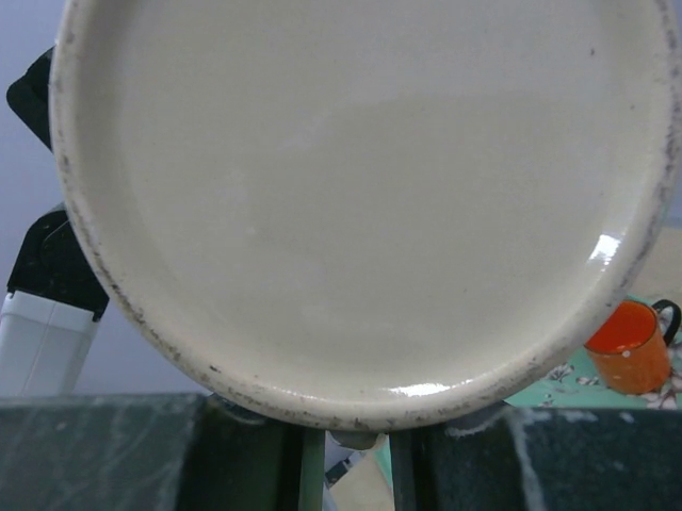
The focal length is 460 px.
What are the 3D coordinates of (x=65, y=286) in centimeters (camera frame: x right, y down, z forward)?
(-17.6, 2.0, 30.3)

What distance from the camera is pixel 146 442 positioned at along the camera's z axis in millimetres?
35

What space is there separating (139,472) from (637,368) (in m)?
0.622

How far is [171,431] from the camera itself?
0.035 metres

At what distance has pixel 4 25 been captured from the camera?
63.4 cm

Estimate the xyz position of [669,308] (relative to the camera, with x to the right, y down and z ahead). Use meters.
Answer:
(0.444, 0.071, 0.598)

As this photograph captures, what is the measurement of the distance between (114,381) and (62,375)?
37.5 cm

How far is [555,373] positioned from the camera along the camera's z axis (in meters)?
0.649

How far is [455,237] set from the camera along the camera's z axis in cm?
8.0

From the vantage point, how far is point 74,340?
1.036 feet

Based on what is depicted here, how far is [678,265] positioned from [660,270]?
0.025 metres

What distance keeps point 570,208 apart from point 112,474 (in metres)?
0.076

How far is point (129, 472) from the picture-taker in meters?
0.034

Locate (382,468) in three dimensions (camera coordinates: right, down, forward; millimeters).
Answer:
(64, 330, 705)

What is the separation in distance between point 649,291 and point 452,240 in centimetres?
73.2

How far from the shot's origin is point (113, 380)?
662mm

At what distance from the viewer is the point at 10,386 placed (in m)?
0.316
